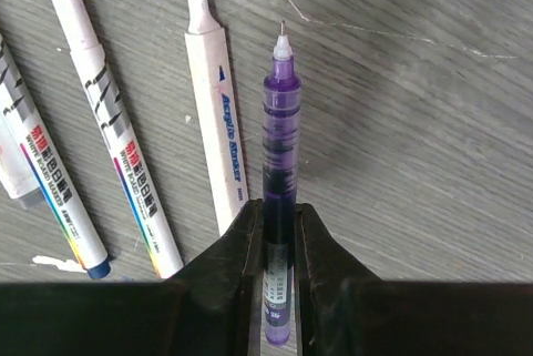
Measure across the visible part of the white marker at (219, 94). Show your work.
Physical size ≈ 1.3 cm
Edges: (195, 99), (233, 92)
Size in pixels = √((233 − 195)² + (99 − 92)²) = 39 px
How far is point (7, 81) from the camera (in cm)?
14.2
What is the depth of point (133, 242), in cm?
18.0
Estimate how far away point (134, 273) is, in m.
0.19
